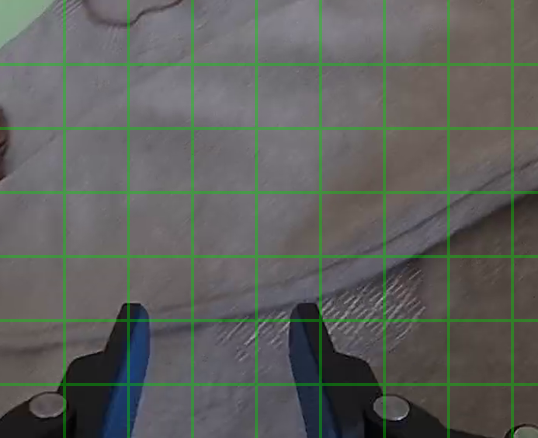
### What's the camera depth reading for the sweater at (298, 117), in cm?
about 20.0 cm

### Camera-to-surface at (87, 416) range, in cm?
about 7.6 cm

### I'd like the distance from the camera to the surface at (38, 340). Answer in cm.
about 22.1 cm

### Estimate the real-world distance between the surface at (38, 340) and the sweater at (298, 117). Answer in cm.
about 16.9 cm

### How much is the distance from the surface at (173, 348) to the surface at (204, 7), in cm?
about 18.5 cm

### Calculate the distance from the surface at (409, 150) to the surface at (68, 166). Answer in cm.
about 19.4 cm

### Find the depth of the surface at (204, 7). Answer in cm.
about 25.2 cm

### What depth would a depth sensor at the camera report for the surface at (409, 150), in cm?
about 16.9 cm

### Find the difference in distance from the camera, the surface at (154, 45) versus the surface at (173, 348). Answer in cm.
about 7.8 cm

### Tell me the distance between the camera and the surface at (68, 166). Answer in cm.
about 26.3 cm

